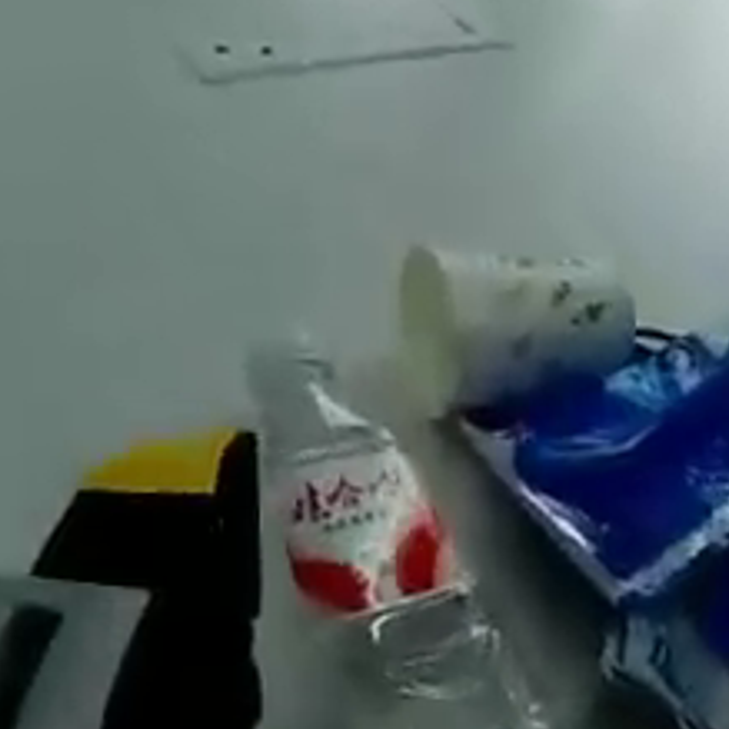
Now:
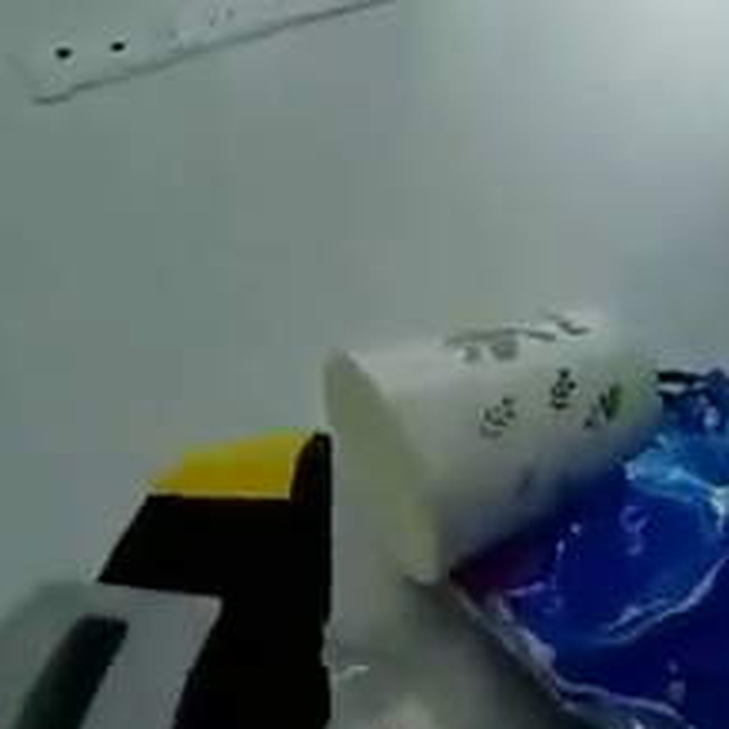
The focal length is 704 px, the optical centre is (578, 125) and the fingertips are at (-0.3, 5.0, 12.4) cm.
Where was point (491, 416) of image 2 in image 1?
[506, 297]
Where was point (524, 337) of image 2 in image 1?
[543, 261]
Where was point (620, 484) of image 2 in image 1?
[599, 386]
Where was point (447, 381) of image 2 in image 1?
[484, 268]
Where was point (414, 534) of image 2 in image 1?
[440, 370]
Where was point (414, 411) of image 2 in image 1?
[459, 279]
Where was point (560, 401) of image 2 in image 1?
[558, 300]
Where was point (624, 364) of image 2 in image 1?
[612, 292]
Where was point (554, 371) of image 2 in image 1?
[558, 281]
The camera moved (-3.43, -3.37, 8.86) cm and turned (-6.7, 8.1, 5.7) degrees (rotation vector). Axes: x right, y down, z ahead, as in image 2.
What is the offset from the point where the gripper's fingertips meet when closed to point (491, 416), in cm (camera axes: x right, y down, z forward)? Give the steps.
Same point in image 1: (506, 297)
Lens distortion: too large to triangulate
Estimated depth ≈ 15.8 cm
Right of the camera ≈ -2.1 cm
Down from the camera ≈ 7.0 cm
From the fingertips = (right, down, depth) − fingertips = (-2.1, 7.0, 15.8) − (-0.3, 5.0, 12.4) = (-1.8, 2.0, 3.4) cm
Between the fingers? no
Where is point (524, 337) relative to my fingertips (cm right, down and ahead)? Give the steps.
Same point in image 1: (543, 261)
Lens distortion: small
With the camera's turn undone = (543, 261) rotated by (6.7, -8.1, -5.7) degrees = (453, 186)
Shift in y = 186 − 337 = -151 px
Pixels from centre = 186 − 125 = 61 px
Depth = (focal length × move down − pixels from centre × move ahead) ÷ shift = (704 × (-3.37) − 61 × 8.86) ÷ (-151) = (-2372.48 − 540.46) ÷ (-151) = -2912.94 ÷ (-151) = 19.3 cm
Right of the camera ≈ -1.5 cm
Down from the camera ≈ 6.0 cm
From the fingertips = (right, down, depth) − fingertips = (-1.5, 6.0, 19.3) − (-0.3, 5.0, 12.4) = (-1.2, 1.0, 6.9) cm
Between the fingers? no
